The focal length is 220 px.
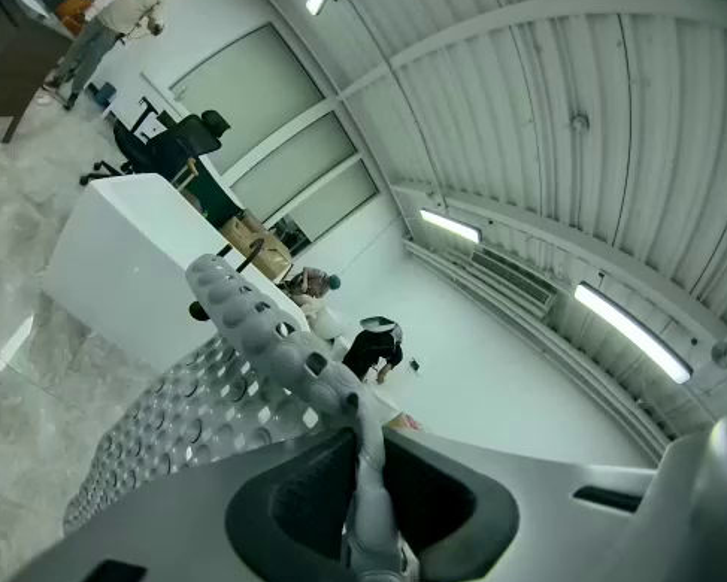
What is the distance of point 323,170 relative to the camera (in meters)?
3.569

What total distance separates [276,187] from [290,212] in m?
0.471

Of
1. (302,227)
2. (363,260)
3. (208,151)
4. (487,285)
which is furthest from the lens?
(363,260)

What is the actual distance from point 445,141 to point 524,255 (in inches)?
62.65

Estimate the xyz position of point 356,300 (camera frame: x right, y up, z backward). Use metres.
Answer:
(-0.158, -0.201, -4.751)

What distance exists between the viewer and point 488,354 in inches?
109.40

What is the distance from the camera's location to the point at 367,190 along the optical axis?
4.055 m

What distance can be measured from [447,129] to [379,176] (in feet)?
6.278

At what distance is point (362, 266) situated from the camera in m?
4.576

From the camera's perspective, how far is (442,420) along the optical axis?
2.536m

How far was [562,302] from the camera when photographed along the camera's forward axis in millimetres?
2108

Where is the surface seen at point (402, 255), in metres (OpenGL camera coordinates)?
(0.835, 0.768, -4.854)

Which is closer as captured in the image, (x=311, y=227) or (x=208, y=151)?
(x=208, y=151)

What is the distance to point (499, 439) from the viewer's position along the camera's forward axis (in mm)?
2074

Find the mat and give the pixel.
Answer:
[185,421]

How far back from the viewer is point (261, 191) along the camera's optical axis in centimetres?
331.4

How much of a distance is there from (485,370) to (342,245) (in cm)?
319.2

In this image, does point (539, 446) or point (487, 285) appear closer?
point (539, 446)
